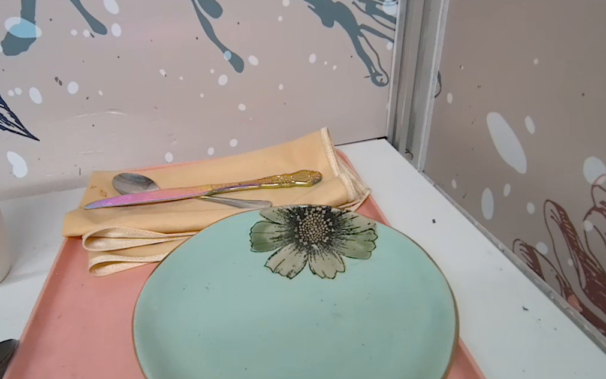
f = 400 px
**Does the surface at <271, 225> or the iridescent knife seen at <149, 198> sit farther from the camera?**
the iridescent knife seen at <149, 198>

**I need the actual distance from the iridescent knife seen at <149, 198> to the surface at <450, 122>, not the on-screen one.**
about 33.3 cm

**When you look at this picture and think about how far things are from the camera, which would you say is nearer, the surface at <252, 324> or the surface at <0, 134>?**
the surface at <252, 324>

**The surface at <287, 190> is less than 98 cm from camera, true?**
yes

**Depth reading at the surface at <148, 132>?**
about 46.8 cm

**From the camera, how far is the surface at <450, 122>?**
about 47.6 cm

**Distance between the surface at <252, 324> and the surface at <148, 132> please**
about 29.6 cm

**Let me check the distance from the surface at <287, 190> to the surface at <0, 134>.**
about 31.7 cm

